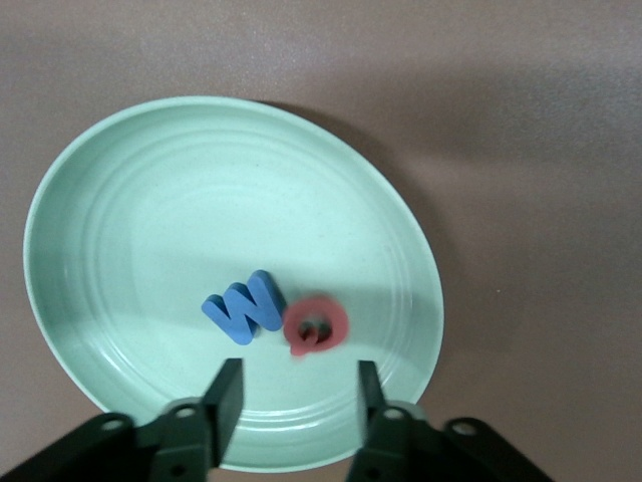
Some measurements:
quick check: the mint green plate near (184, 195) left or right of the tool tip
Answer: Left, judging by the image.
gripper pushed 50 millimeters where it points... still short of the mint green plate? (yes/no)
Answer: no
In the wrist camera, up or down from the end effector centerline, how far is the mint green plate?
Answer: Around 84 millimeters up, I think.
